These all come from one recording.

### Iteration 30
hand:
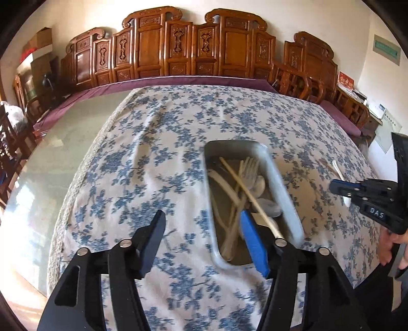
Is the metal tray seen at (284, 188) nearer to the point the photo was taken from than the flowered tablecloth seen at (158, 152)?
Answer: Yes.

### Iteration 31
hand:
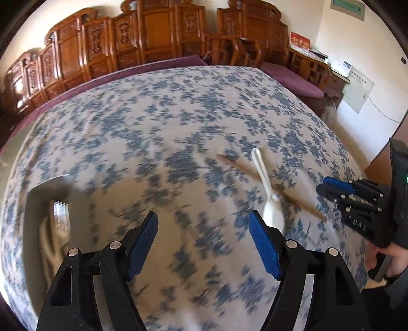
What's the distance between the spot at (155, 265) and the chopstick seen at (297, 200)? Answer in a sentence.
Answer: In the real scene, the spot at (155, 265) and the chopstick seen at (297, 200) are separated by 8.5 inches, point to point.

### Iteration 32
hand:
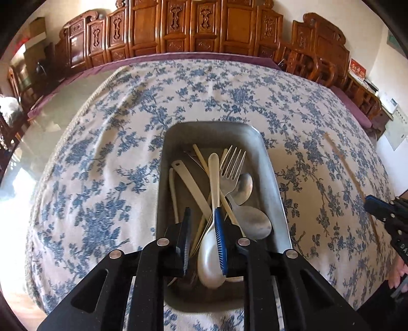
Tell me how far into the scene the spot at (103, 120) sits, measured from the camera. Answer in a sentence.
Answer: From where the picture was taken, the spot at (103, 120) is about 11.1 inches away.
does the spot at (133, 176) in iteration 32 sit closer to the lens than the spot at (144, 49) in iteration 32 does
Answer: Yes.
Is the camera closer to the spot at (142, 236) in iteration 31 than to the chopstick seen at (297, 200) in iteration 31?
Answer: Yes.
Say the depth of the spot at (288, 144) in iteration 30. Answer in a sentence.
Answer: The depth of the spot at (288, 144) in iteration 30 is 14.9 inches.
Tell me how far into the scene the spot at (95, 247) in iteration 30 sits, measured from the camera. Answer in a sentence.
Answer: The range from the camera to the spot at (95, 247) in iteration 30 is 7.4 inches.
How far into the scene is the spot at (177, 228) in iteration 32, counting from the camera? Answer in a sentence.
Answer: The spot at (177, 228) in iteration 32 has a depth from the camera of 3.6 inches.
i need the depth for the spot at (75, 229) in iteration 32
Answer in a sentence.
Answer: Looking through the camera, the spot at (75, 229) in iteration 32 is about 6.3 inches away.
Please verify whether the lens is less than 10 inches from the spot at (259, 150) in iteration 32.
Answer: Yes.
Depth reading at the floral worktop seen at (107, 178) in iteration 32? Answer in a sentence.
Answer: The z-distance from the camera to the floral worktop seen at (107, 178) in iteration 32 is 8.2 inches.
